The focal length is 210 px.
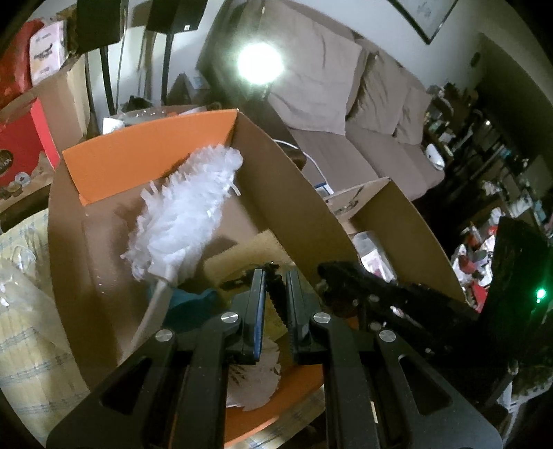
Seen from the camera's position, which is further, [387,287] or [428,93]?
[428,93]

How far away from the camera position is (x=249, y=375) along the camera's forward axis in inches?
5.02

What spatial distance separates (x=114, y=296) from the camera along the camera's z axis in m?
0.169

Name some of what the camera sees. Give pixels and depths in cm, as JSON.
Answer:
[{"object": "duster", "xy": [187, 207], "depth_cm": 17.3}, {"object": "orange-lined carton", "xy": [156, 149], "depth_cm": 21.9}]

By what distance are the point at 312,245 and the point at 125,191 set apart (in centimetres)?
25.0

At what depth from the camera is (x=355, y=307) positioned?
139 millimetres

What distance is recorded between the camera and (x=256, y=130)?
0.245 m

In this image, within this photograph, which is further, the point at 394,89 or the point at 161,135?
the point at 394,89

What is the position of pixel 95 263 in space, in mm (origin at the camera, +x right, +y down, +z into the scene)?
(-201, 45, 175)

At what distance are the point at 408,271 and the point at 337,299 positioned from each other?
1.123 ft

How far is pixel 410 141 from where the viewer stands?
52.89 inches

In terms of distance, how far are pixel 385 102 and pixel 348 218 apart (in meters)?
1.039

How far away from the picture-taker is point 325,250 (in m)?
0.223

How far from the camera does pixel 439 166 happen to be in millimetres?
1315

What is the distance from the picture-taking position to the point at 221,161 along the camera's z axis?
222 mm

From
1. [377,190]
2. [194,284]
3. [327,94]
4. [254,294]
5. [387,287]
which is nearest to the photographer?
[254,294]

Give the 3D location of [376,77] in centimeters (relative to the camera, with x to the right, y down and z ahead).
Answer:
(55.3, -79.2, 86.3)

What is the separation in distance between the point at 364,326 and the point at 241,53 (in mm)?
816
